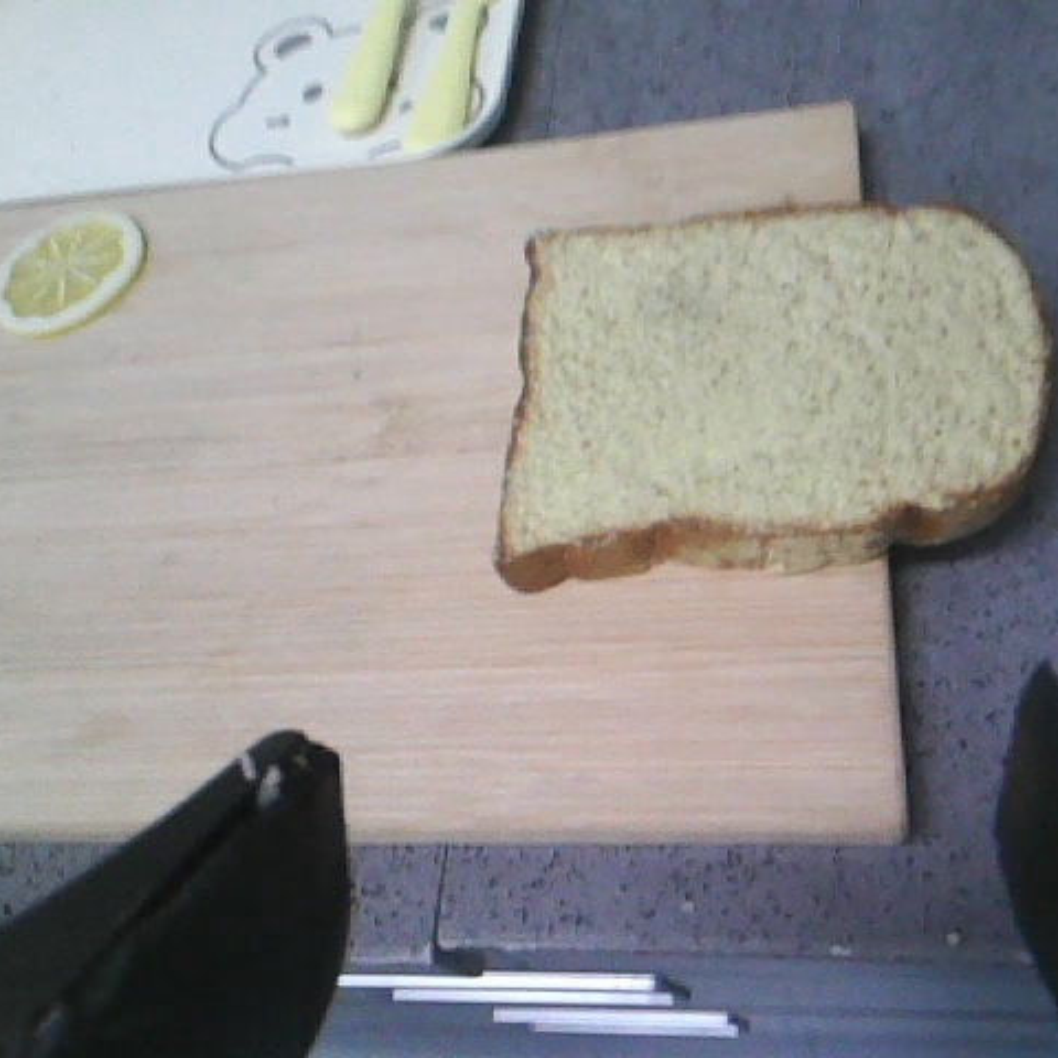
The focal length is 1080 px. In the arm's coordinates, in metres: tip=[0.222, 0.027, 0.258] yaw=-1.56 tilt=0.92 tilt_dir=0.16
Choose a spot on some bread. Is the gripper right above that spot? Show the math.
Bread: at (790, 391)
Going straight down, the gripper lands at: (808, 985)
Error right in the picture ≈ 0.011 m
Error up in the picture ≈ 0.138 m
Picture right, in the arm's axes = (cos(yaw), sin(yaw)) = (cos(-1.56), sin(-1.56)) = (0.011, -1.000)
Picture up, in the arm's axes = (-sin(yaw), cos(yaw)) = (1.000, 0.011)
Move = error right × picture right + error up × picture up = 0.011 × (0.011, -1.000) + 0.138 × (1.000, 0.011) = (0.138, -0.009) m
Goal = tip + move = (0.222, 0.027) + (0.138, -0.009) = (0.360, 0.018) m
Length of the move = √(0.138² + (-0.009)²) = 0.138 m
Lined up (within 0.02 m)? 0.138 ≥ 0.02, so no
